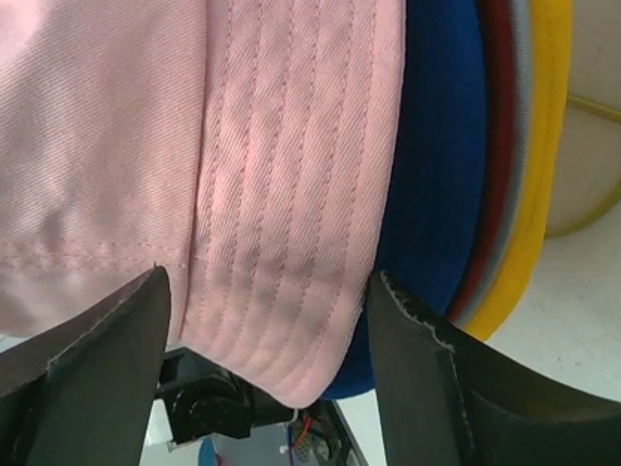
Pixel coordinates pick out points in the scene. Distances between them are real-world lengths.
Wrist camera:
- Tell me how far it is between pixel (78, 322) and pixel (370, 24).
- Around 87 mm.
- Between pixel (317, 465) and pixel (78, 322), which is further from where the shot was taken?
- Pixel (317, 465).
- What distance separates pixel (317, 465) from pixel (593, 30)?
- Around 498 mm.
- how far away is pixel (593, 30) from the camera in this shot
- Around 240 mm.
- At what distance from the camera does pixel (536, 81) appear?
- Around 136 mm.
- Given 90 mm, is pixel (109, 124) nearer the camera than that? Answer yes or no.
- No.
- how far away is pixel (63, 82) from the camera in this shot
- Around 135 mm.
- Guess how far pixel (370, 24) is from the lens.
- Around 128 mm.
